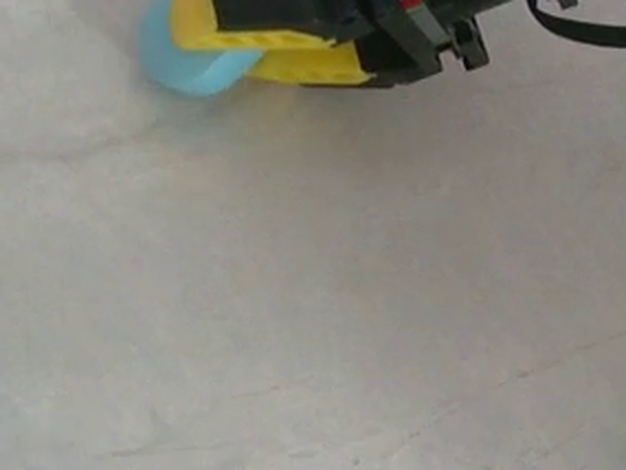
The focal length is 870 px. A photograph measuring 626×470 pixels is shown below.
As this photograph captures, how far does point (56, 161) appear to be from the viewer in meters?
0.306

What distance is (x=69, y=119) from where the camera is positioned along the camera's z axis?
31.5cm

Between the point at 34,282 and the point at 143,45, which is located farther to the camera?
the point at 143,45

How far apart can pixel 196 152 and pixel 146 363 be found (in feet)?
0.271

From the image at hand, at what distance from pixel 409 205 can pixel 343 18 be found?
10.2 centimetres

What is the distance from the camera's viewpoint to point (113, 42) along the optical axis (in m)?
0.335

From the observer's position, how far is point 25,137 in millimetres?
306

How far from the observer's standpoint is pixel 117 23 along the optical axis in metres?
0.340

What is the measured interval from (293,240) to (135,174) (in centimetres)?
6.2

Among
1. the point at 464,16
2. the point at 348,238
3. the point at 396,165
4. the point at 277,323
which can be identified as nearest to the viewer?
the point at 464,16

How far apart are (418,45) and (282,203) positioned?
8.0 cm

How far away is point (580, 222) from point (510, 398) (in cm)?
9.0

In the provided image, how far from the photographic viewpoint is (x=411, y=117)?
14.34 inches

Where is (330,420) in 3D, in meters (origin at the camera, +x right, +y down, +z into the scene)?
(0.006, 0.062, 0.296)

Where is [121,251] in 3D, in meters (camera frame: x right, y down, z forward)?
(-0.065, 0.005, 0.299)

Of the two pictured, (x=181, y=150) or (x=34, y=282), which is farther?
(x=181, y=150)

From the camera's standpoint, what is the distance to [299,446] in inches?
11.40

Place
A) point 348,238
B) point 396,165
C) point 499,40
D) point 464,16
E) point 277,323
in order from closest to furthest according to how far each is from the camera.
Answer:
point 464,16, point 277,323, point 348,238, point 396,165, point 499,40

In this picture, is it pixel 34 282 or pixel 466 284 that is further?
pixel 466 284

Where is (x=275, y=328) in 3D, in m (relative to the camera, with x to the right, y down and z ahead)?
(-0.013, 0.032, 0.305)

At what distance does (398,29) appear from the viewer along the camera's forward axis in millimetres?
273

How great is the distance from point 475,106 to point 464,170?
0.035 meters

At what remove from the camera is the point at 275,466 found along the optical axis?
0.284m
